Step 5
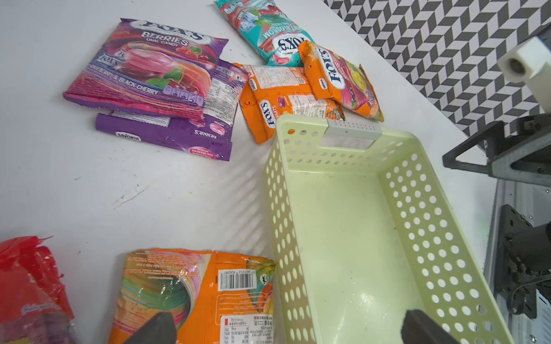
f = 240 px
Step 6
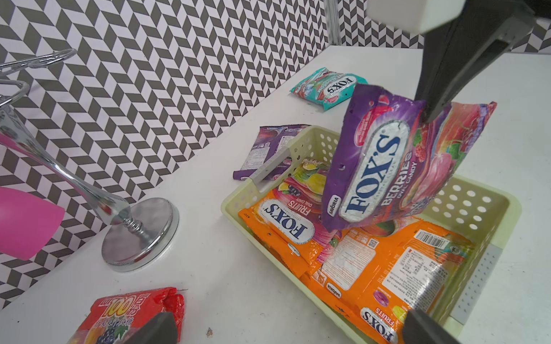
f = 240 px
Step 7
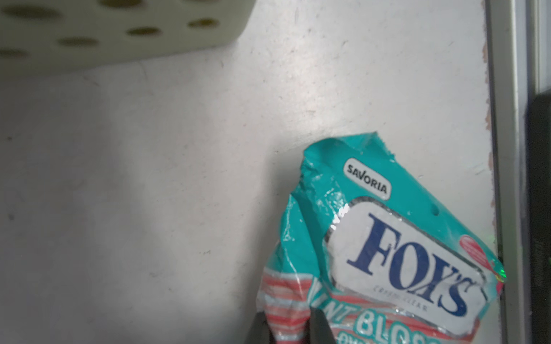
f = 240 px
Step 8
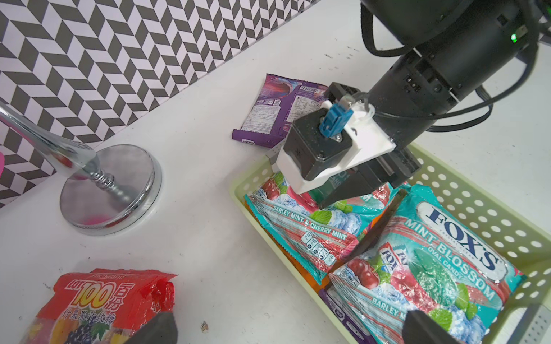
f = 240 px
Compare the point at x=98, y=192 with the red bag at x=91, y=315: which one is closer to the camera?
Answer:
red bag at x=91, y=315
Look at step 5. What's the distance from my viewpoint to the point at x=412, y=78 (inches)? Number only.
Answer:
25.8
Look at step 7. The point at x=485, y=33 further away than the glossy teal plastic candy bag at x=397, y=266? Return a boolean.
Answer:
True
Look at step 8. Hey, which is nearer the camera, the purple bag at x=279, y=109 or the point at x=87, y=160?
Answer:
point at x=87, y=160
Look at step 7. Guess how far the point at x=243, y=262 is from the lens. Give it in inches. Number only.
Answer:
4.0
